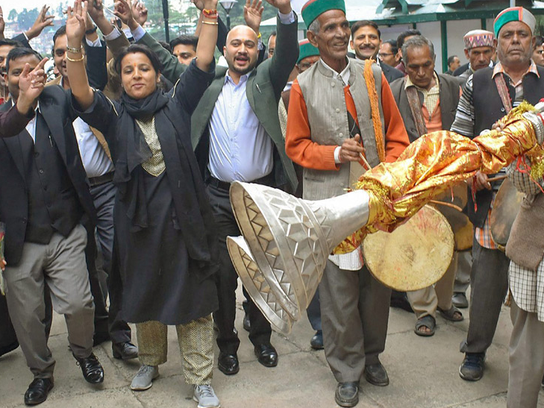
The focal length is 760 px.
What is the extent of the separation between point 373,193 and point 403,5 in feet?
58.9

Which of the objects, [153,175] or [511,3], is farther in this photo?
[511,3]

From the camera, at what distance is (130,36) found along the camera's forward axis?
5913 mm

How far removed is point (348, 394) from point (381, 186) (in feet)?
8.46

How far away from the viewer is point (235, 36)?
5057 mm

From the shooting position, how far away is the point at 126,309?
4.68 meters

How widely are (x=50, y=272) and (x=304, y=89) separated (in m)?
1.94

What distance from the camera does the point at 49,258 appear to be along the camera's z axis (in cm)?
484

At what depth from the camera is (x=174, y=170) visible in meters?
4.53

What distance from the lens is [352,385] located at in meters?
4.52

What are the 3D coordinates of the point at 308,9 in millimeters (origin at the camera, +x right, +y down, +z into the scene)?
(216, -1149, 4441)

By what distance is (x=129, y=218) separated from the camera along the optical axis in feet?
15.1

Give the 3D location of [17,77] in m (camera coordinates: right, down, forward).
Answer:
(-1.58, -0.79, 4.86)

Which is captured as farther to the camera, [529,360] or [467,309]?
[467,309]

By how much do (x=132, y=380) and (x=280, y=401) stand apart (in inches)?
40.6

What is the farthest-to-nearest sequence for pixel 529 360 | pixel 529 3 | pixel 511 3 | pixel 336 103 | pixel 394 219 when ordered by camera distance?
pixel 529 3, pixel 511 3, pixel 336 103, pixel 529 360, pixel 394 219

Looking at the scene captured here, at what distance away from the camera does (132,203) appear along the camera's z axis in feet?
15.0

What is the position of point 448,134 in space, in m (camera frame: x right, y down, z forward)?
(0.54, -0.21, 2.28)

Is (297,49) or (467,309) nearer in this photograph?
(297,49)

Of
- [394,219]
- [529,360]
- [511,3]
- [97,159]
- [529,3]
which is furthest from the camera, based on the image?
[529,3]

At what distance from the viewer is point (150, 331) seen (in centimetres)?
490

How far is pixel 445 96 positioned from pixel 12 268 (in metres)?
3.23

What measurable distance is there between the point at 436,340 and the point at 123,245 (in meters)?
2.31
